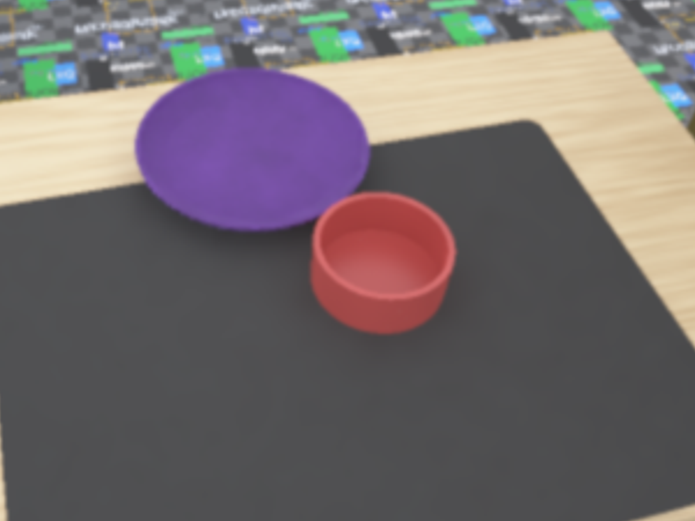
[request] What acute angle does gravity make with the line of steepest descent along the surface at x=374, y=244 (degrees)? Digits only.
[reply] 90
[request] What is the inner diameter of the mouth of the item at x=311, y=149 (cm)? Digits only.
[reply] 19.5
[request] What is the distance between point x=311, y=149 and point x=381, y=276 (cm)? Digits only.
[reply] 15.4
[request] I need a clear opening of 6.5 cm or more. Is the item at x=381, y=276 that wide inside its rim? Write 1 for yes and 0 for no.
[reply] 1
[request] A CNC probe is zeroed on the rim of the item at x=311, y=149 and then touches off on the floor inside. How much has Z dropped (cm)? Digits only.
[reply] 1.8
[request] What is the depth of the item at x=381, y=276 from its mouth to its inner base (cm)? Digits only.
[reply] 3.8
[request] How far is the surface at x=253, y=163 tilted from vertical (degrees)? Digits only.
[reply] 90
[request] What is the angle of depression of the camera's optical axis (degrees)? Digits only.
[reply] 50
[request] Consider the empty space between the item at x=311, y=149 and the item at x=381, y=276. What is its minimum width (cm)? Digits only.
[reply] 1.2
